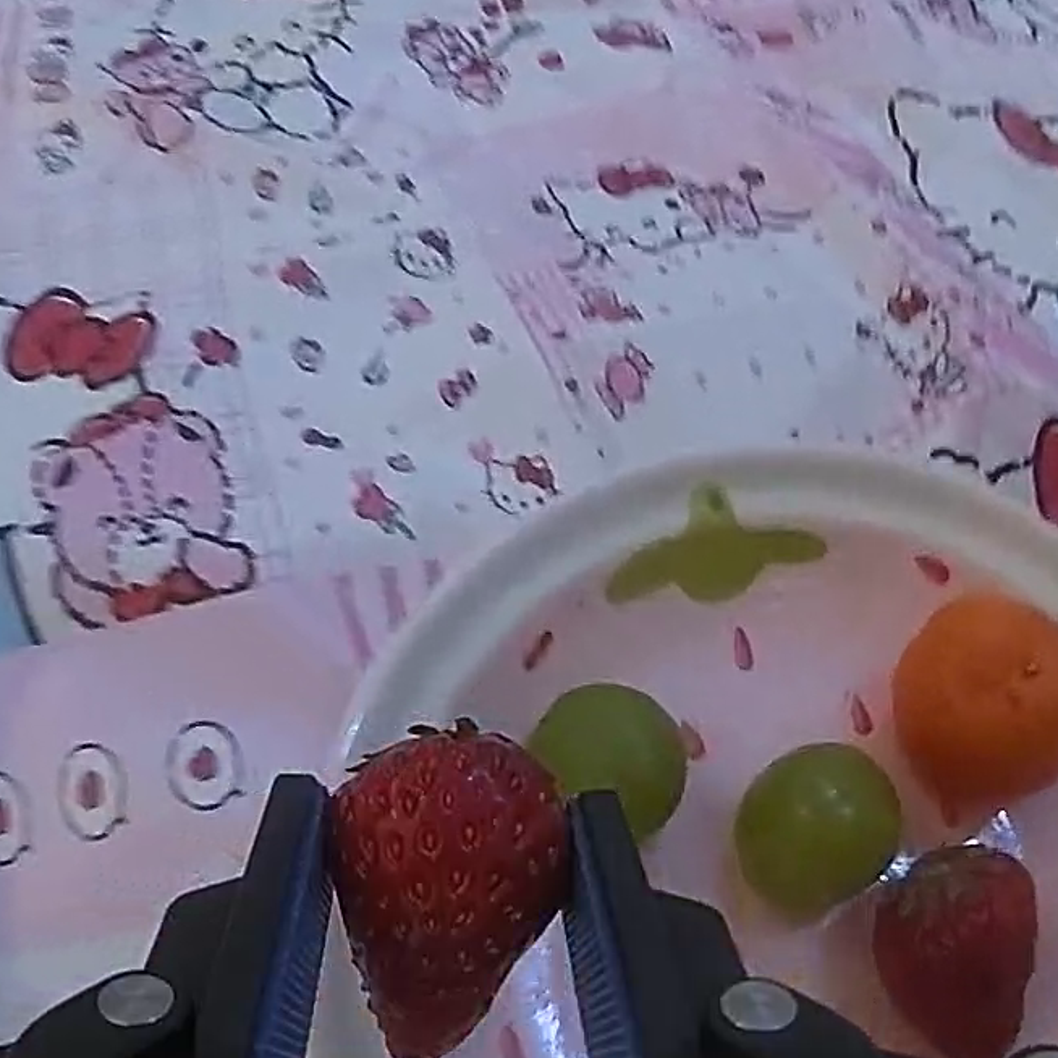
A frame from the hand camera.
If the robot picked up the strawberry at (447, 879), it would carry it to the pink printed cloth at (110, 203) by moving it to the left in the frame.
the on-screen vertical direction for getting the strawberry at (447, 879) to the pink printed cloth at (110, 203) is up
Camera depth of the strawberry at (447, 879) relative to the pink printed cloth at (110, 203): closer.
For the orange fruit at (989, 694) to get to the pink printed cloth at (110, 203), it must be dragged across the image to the left.
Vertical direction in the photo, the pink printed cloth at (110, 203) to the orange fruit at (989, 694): down.
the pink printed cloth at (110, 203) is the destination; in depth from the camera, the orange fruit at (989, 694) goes farther
